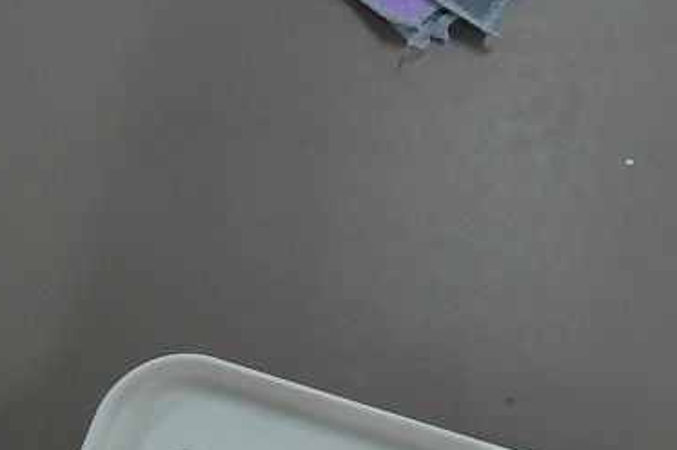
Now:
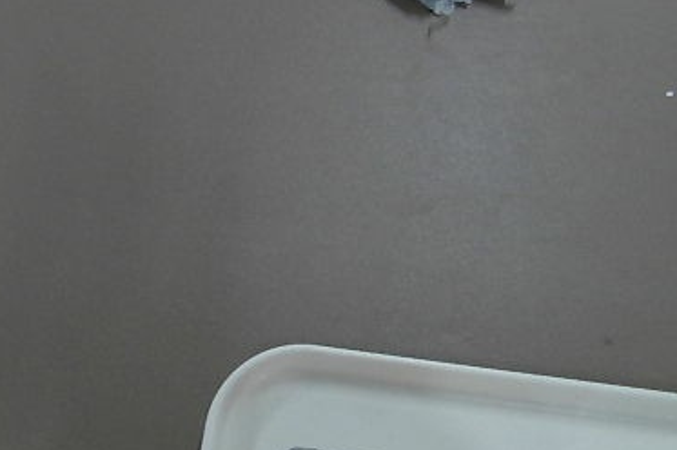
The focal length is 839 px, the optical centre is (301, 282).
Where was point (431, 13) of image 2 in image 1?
[405, 44]
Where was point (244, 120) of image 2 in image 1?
[199, 123]
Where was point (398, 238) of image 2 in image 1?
[325, 264]
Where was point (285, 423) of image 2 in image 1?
[176, 428]
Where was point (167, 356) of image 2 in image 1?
[77, 343]
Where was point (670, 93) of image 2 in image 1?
[630, 161]
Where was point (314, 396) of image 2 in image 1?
[209, 406]
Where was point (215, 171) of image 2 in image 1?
[160, 169]
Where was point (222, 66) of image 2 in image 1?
[189, 66]
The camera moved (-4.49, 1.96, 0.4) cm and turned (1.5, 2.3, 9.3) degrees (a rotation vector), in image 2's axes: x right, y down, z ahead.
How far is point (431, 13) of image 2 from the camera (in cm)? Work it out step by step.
Match in image 1: (405, 44)
Lens distortion: small
Without the rotation = (405, 44) rotated by (-1.5, -2.3, -9.3) degrees = (333, 57)
Disparity in x = 333 - 431 = -98 px
Pixels from centre = 333 - 301 = 32 px
Depth = (focal length * move right - pixels from centre * move ahead) / disparity = (839 * (-4.49) - 32 * 0.4) / (-98) = (-3767.11 - 12.8) / (-98) = -3779.91 / (-98) = 38.6 cm
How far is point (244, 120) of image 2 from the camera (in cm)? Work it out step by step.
Match in image 1: (199, 123)
Lens distortion: small
Without the rotation = (199, 123) rotated by (-1.5, -2.3, -9.3) degrees = (143, 166)
Disparity in x = 143 - 244 = -101 px
Pixels from centre = 143 - 301 = -158 px
Depth = (focal length * move right - pixels from centre * move ahead) / disparity = (839 * (-4.49) - (-158) * 0.4) / (-101) = (-3767.11 - (-63.2)) / (-101) = -3703.91 / (-101) = 36.7 cm
